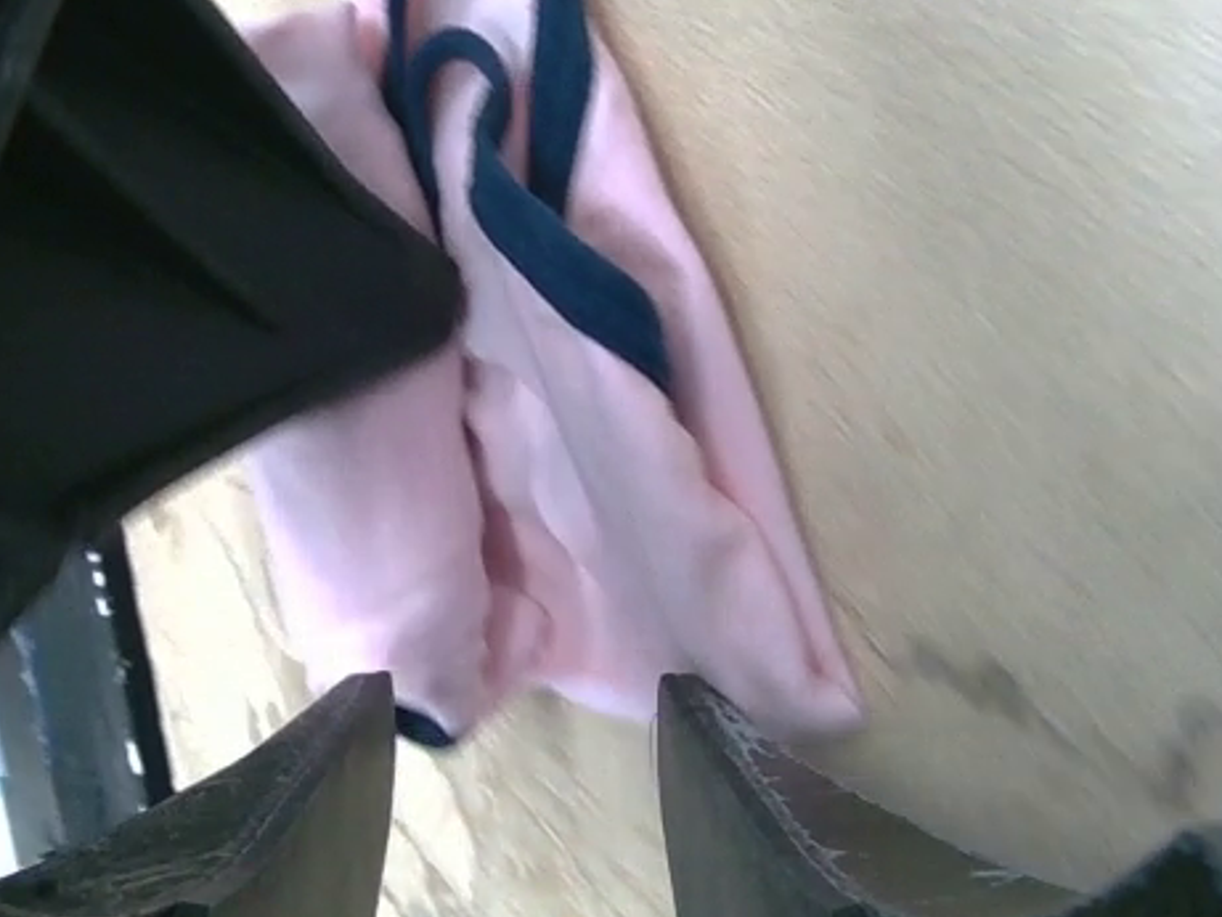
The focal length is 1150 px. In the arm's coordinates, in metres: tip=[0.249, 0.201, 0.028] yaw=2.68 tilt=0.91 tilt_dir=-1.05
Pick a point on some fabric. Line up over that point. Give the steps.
Fabric: at (526, 512)
Where the gripper would land: (618, 643)
Error right in the image ≈ -0.019 m
Error up in the image ≈ 0.013 m
Image right, in the arm's axes = (cos(yaw), sin(yaw)) = (cos(2.68), sin(2.68)) = (-0.895, 0.445)
Image up, in the arm's axes = (-sin(yaw), cos(yaw)) = (-0.445, -0.895)
Move = error right × image right + error up × image up = -0.019 × (-0.895, 0.445) + 0.013 × (-0.445, -0.895) = (0.011, -0.020) m
Goal = tip + move = (0.249, 0.201) + (0.011, -0.020) = (0.260, 0.181) m
Length of the move = √(0.011² + (-0.020)²) = 0.023 m
Lined up to begin with (within 0.02 m)? 0.023 ≥ 0.02, so no
